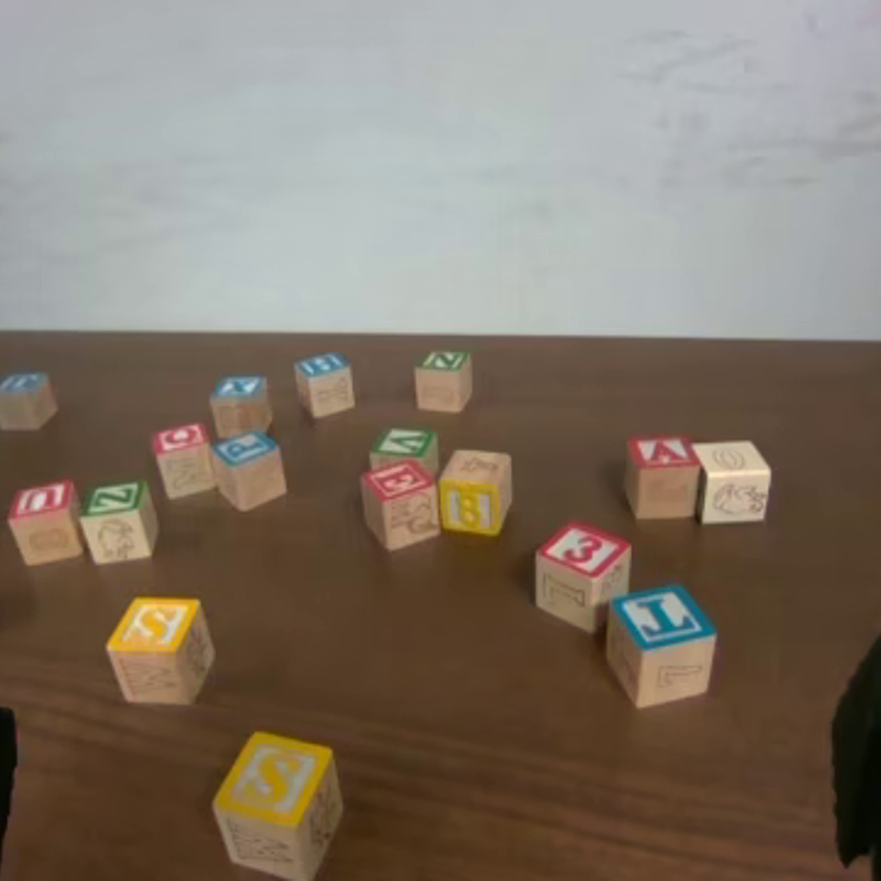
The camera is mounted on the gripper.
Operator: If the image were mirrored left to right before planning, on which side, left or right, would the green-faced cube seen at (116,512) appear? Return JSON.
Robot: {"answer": "right"}
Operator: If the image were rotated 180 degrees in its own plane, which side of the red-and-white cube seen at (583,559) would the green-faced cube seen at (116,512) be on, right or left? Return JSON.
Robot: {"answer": "right"}
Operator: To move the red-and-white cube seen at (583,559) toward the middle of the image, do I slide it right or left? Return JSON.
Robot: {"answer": "left"}
